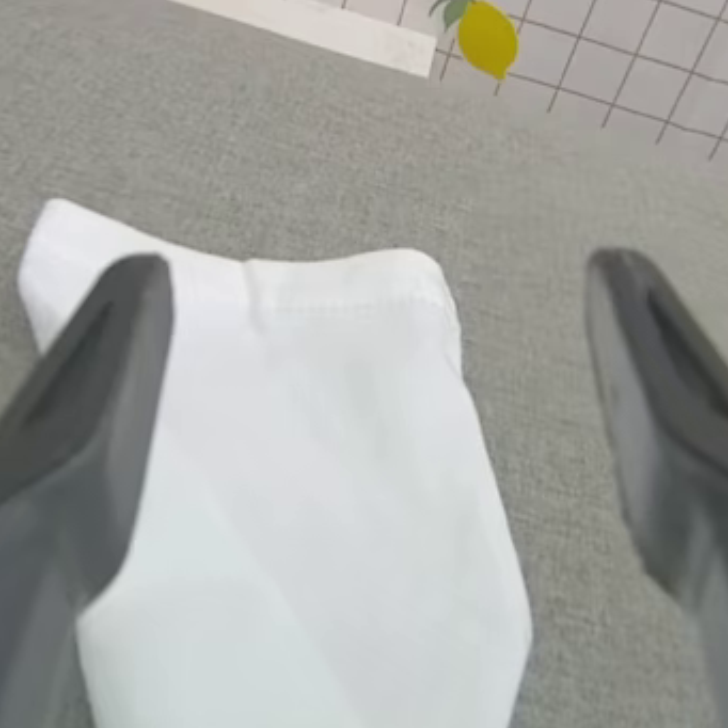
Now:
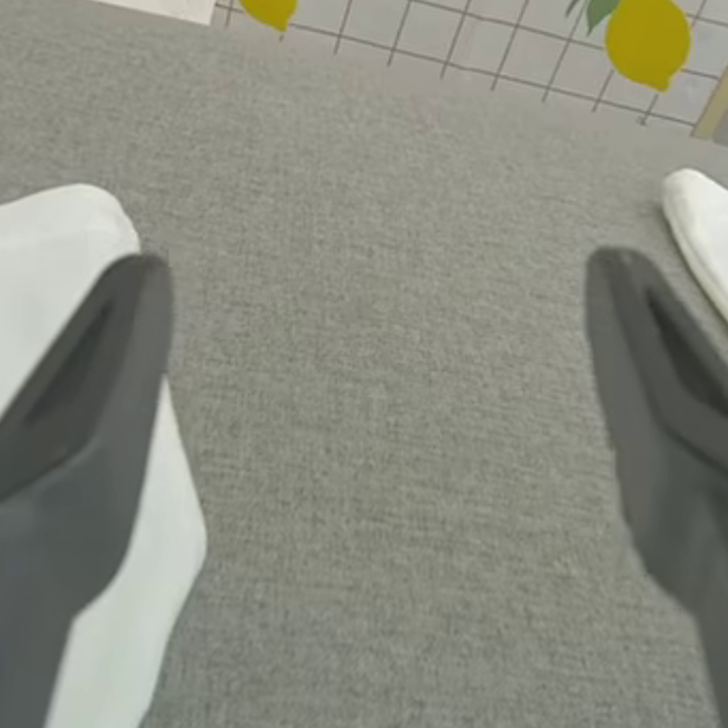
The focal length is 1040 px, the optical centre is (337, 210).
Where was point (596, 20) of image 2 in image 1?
out of view
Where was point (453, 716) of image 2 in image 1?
out of view
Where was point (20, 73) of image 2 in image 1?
[319, 146]
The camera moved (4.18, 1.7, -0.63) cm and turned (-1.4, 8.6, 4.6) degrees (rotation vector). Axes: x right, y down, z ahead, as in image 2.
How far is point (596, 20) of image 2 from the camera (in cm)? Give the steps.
In image 1: out of view, so can't triangulate
Estimated depth ≈ 90.4 cm
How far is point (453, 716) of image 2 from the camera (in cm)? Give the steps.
In image 1: out of view, so can't triangulate
Estimated depth ≈ 17.9 cm
